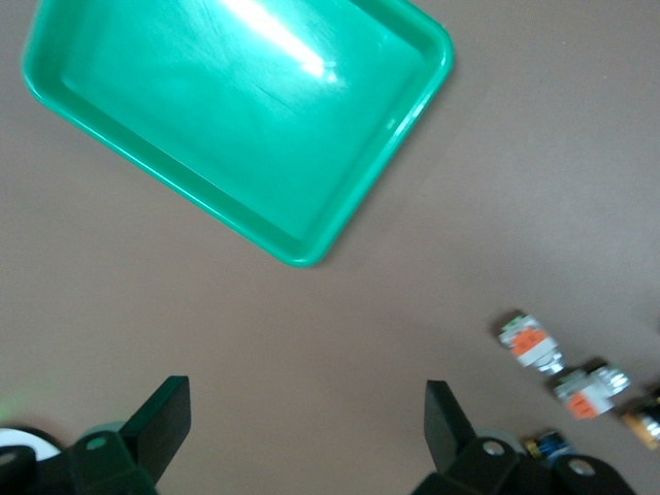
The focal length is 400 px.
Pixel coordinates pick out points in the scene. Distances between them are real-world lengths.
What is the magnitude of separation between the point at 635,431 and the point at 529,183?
12.55 inches

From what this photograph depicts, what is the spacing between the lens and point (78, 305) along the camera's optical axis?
18.68 inches

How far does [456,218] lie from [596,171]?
133 millimetres

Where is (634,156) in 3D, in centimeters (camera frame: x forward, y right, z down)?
(36.3, 27.6, -8.8)

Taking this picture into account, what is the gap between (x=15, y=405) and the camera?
534 millimetres

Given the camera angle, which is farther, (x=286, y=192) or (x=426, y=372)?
(x=426, y=372)

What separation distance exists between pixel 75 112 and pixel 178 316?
236mm

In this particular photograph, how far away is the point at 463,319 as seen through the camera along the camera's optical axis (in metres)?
0.430

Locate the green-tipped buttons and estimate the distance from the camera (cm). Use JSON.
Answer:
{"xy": [528, 343], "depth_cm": 39.8}

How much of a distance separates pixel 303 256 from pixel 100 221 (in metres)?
0.234

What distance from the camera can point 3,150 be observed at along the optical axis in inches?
16.72

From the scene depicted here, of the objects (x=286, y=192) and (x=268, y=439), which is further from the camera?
(x=268, y=439)

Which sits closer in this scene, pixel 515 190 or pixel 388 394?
pixel 515 190

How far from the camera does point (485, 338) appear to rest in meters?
0.434

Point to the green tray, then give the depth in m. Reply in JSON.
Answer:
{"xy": [238, 114], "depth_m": 0.389}

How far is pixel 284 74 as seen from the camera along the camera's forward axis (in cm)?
37.3

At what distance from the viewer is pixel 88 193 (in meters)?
0.429

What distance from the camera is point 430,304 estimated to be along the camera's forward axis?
42.8cm

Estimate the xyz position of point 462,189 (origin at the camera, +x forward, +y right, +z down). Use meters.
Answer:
(0.388, 0.125, -0.061)
